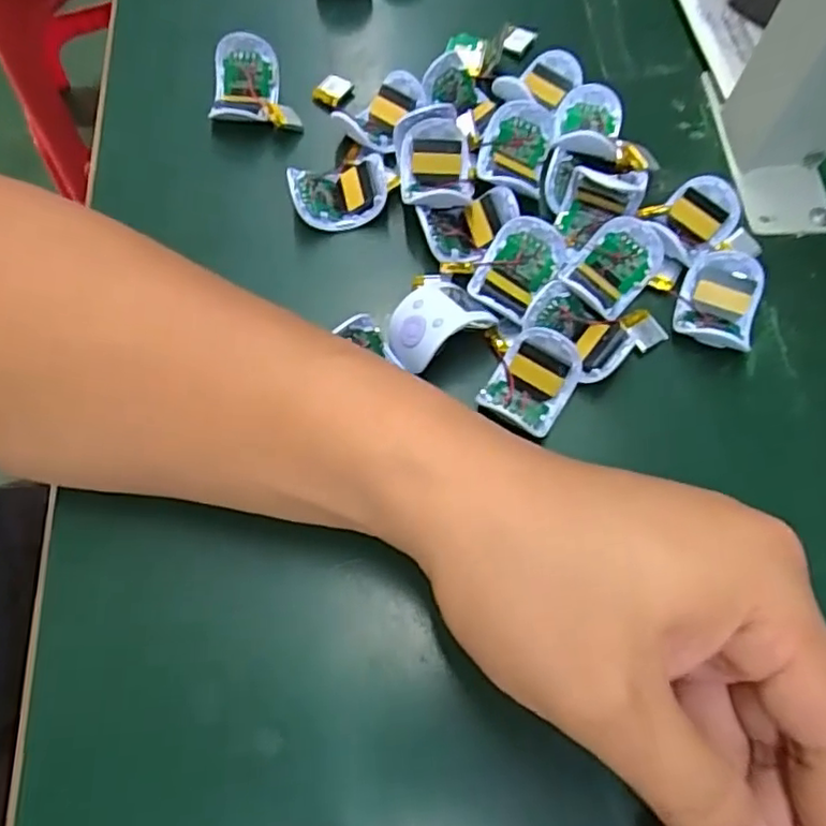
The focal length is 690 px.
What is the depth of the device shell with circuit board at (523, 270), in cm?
27.7
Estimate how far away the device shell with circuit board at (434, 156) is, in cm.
29.4
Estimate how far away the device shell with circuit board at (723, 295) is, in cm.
27.7
